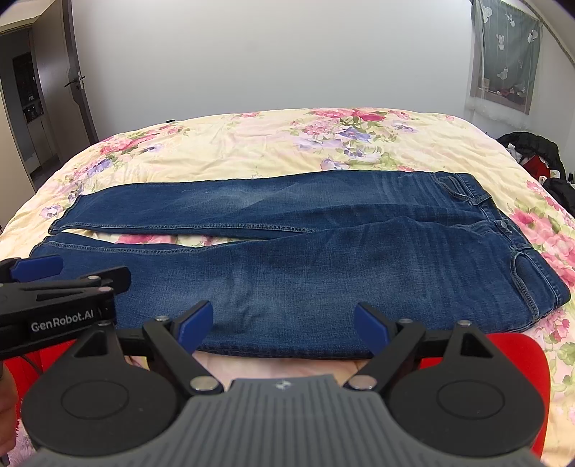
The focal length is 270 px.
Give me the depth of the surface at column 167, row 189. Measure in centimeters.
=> 57.0
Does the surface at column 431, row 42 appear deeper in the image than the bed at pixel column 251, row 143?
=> Yes
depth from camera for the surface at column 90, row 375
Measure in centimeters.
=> 4.9
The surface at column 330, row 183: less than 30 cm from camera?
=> No
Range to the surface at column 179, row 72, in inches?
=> 67.3
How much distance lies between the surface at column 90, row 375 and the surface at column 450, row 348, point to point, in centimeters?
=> 10.3
